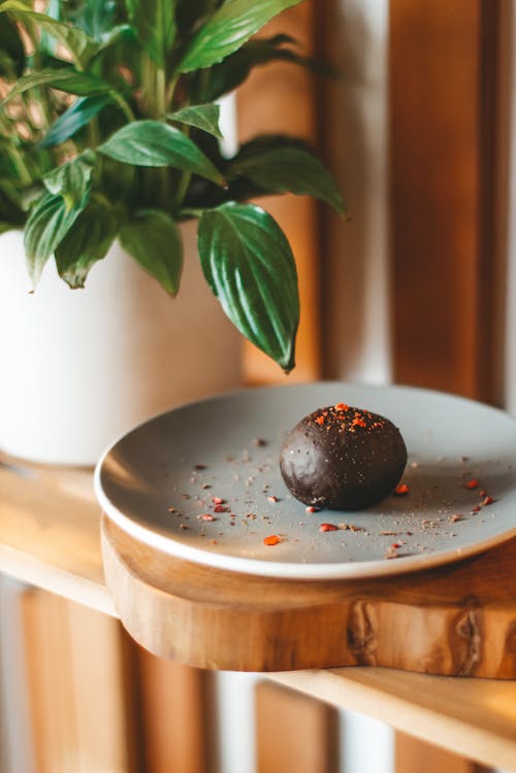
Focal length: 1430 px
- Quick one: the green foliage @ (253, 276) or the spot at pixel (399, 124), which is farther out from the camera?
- the spot at pixel (399, 124)
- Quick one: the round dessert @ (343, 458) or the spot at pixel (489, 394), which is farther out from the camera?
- the spot at pixel (489, 394)
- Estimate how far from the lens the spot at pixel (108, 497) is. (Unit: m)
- 0.533 m
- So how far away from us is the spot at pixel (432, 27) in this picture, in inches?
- 26.1 in
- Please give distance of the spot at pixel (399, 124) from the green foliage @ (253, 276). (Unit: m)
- 0.173 m
